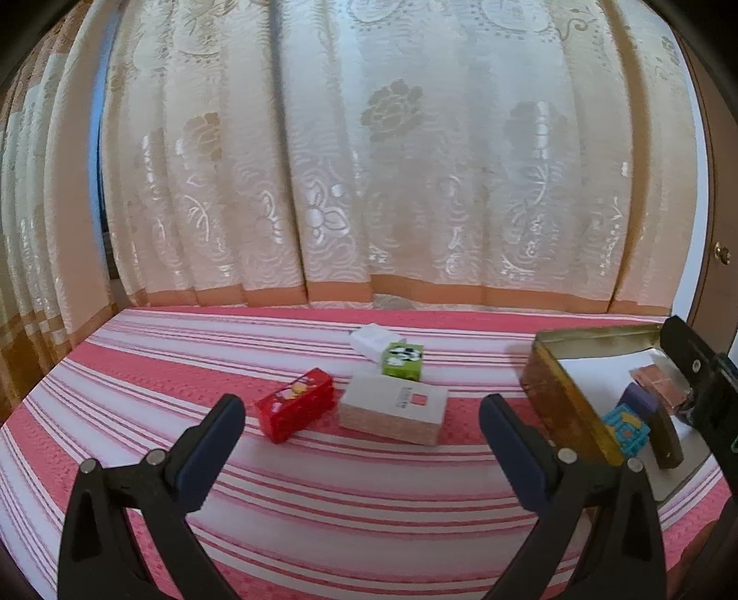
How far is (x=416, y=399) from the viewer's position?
198 mm

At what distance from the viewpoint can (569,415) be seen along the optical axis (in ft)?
0.514

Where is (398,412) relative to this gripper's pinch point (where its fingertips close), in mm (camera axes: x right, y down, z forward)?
(26, 33, 56)

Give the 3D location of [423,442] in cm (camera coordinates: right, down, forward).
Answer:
(4.5, 9.2, 18.7)

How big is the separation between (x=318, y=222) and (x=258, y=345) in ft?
0.529

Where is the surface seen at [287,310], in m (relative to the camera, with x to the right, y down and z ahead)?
(-0.103, -0.007, 0.387)

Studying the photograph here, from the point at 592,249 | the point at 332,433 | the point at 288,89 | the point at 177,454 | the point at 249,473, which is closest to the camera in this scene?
the point at 177,454

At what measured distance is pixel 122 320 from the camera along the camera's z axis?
37.0 centimetres

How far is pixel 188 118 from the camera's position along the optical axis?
0.266 m

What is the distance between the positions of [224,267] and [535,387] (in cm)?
41.5

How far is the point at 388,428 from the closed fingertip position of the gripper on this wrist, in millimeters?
78

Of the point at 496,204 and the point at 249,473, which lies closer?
the point at 249,473

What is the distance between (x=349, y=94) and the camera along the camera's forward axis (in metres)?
0.281

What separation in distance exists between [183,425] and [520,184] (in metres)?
0.454

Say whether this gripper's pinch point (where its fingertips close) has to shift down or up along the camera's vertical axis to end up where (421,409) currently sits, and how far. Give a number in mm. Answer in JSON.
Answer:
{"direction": "down", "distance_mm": 32}

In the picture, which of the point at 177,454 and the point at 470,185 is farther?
the point at 470,185

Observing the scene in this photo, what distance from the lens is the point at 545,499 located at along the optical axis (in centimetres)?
5.0

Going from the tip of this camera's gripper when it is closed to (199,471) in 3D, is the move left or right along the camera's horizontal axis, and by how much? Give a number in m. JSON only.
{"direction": "left", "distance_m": 0.048}

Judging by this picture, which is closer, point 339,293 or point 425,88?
point 425,88

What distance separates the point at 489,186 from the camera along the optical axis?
311 millimetres

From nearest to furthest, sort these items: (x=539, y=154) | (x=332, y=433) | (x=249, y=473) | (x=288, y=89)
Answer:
(x=249, y=473), (x=332, y=433), (x=288, y=89), (x=539, y=154)

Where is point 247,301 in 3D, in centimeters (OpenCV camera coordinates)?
(-16.8, -2.1, 39.7)

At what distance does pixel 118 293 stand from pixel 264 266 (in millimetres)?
357

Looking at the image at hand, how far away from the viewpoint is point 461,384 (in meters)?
0.246

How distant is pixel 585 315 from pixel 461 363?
0.285 metres

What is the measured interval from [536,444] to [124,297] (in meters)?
0.630

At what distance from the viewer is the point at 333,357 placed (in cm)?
29.0
